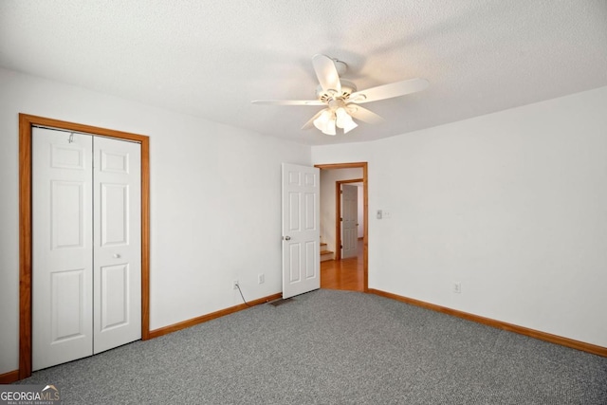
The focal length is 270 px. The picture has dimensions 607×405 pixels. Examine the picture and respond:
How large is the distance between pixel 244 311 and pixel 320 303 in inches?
40.1

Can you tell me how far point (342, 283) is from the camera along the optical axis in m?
4.76

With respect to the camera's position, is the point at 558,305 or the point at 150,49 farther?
the point at 558,305

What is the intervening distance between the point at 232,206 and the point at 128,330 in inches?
65.7

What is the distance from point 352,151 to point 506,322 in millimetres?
2914

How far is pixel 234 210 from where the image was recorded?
11.5ft

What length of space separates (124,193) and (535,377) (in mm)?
3835

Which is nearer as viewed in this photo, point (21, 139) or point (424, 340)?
point (21, 139)

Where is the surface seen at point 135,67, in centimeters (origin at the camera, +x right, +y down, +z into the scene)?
(-127, -101, 204)

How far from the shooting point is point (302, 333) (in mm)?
2844

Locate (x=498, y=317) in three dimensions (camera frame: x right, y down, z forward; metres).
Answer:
(2.15, 1.27, 2.99)

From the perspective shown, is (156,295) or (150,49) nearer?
(150,49)

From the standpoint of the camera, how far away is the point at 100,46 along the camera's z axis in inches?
69.4

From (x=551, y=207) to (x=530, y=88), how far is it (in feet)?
3.80

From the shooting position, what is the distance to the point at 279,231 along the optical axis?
13.3 ft

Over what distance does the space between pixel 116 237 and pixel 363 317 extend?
2803mm

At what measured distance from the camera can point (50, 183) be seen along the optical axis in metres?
2.25

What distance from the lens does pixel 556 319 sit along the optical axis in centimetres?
262

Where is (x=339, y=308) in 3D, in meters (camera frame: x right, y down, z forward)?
(0.47, 1.39, 3.54)

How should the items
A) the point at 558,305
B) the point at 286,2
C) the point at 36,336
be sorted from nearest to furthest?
the point at 286,2, the point at 36,336, the point at 558,305

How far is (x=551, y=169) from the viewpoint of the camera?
2650 millimetres

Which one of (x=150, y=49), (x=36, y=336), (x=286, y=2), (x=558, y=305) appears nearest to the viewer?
(x=286, y=2)

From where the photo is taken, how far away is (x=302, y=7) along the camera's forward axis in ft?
4.64
